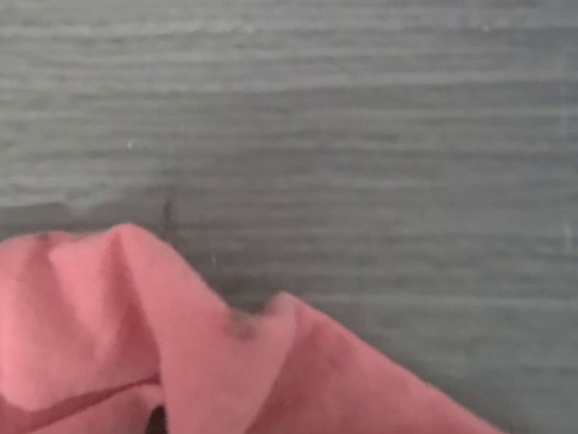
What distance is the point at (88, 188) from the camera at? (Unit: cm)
9.5 cm
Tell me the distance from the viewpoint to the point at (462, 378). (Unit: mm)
104 mm
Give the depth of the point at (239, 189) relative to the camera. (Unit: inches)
3.9 in
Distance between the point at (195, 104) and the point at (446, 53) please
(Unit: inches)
2.2 in
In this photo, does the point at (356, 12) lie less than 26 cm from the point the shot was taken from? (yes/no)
Yes
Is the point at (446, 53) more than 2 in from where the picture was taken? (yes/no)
Yes
